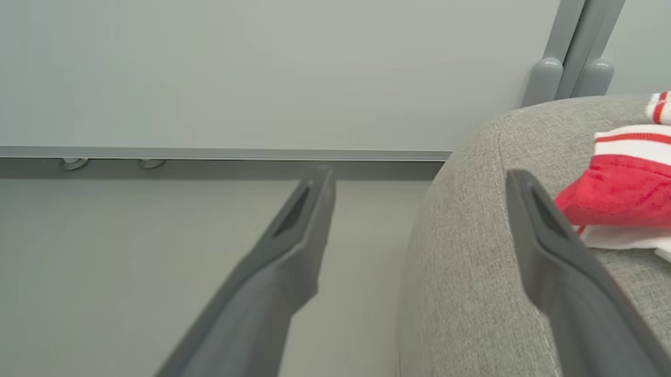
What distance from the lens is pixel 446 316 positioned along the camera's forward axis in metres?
0.220

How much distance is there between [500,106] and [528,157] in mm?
356

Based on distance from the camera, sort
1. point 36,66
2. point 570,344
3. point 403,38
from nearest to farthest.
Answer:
point 570,344, point 403,38, point 36,66

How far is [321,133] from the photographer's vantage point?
59.6 centimetres

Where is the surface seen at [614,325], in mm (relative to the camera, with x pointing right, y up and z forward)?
(44, -22, 63)

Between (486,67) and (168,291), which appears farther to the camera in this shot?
(168,291)

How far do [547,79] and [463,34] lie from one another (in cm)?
12.6

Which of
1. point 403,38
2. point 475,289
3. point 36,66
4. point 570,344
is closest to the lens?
point 570,344

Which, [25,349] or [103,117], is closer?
[25,349]

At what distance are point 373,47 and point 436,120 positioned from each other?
0.462 ft

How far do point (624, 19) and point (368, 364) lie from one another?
0.497m

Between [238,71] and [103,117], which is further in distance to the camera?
[103,117]

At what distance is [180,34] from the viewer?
0.503 m

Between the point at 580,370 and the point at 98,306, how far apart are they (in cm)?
58.6

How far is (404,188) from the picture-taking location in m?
0.661

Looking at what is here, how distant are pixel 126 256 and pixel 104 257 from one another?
0.087 ft

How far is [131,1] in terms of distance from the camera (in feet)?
1.563

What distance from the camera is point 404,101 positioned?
550mm

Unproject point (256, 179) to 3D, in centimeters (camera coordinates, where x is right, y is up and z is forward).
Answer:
(-11.8, 1.5, 68.9)

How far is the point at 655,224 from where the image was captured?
14.5 centimetres

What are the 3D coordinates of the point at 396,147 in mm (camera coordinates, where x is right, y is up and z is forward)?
(88, 59, 606)

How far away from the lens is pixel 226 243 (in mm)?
604

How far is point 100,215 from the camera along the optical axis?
25.56 inches
